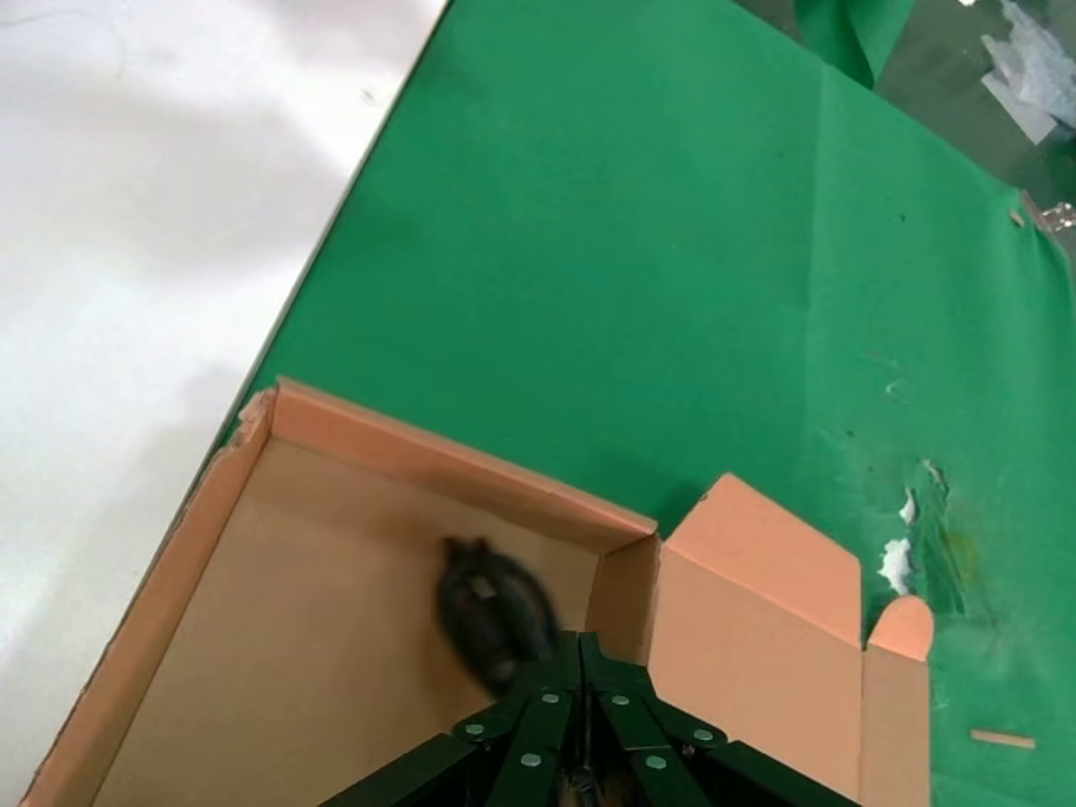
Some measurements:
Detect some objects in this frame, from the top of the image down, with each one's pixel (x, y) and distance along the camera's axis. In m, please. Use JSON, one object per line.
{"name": "crumpled plastic bag", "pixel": [1034, 64], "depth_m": 2.489}
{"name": "brown cardboard strip", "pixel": [347, 432], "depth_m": 0.276}
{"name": "black cable bundle", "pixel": [496, 616], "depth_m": 0.304}
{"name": "cardboard box", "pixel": [283, 646], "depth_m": 0.269}
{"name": "brown cardboard strip", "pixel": [1023, 742], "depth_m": 0.406}
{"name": "brown cardboard strip", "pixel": [81, 755], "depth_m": 0.208}

